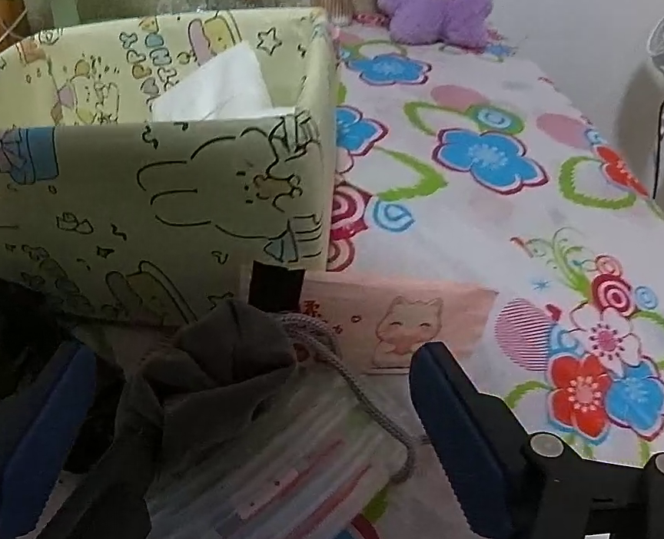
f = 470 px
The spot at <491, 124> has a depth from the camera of 0.35m.
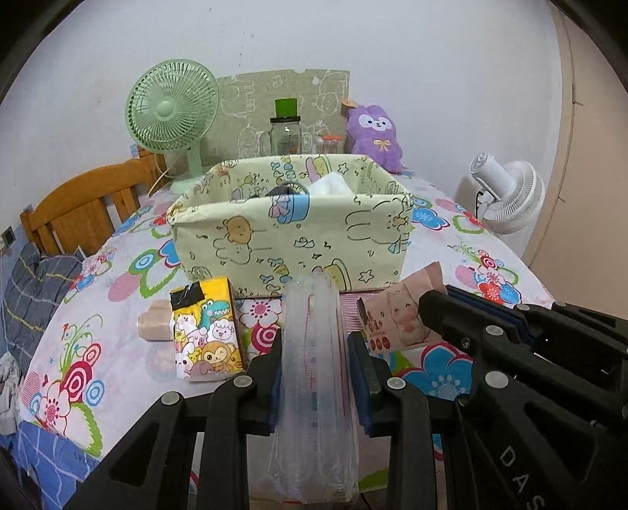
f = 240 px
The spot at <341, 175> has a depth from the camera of 0.29m.
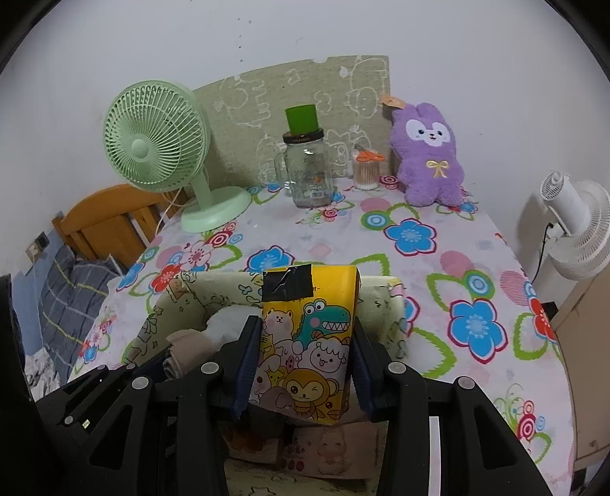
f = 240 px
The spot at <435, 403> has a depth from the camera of 0.06m.
